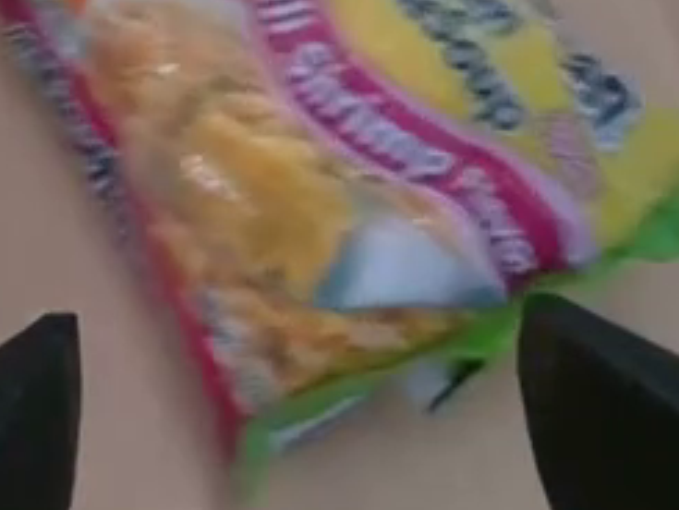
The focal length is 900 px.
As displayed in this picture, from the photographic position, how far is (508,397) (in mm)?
202

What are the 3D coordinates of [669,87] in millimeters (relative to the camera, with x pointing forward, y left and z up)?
(253, -86, 45)

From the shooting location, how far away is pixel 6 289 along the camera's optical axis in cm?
18.7

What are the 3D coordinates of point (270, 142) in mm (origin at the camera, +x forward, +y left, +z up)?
(176, 14, 22)

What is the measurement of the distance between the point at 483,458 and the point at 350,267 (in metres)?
0.056

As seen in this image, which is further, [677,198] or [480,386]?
[480,386]

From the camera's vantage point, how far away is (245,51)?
0.183 meters

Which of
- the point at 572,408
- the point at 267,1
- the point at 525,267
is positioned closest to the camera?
the point at 572,408

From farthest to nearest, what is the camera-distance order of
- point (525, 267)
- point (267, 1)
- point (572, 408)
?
point (267, 1) → point (525, 267) → point (572, 408)

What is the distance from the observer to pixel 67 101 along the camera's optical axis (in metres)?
0.192

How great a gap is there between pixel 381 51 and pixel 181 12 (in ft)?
0.140

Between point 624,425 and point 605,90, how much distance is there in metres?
0.112

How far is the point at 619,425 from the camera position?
0.295 feet

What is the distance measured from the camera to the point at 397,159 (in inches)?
6.92

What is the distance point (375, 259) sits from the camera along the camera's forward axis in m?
0.166

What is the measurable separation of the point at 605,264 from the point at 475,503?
0.055 m

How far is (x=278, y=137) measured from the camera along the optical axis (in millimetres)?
177

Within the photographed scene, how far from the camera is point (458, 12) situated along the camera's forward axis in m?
0.187

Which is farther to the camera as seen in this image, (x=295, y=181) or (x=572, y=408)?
(x=295, y=181)

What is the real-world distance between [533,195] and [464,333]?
0.030 meters

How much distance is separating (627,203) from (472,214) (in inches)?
1.12

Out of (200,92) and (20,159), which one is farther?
(20,159)

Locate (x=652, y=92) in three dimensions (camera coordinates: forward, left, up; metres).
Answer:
(0.251, -0.081, 0.043)
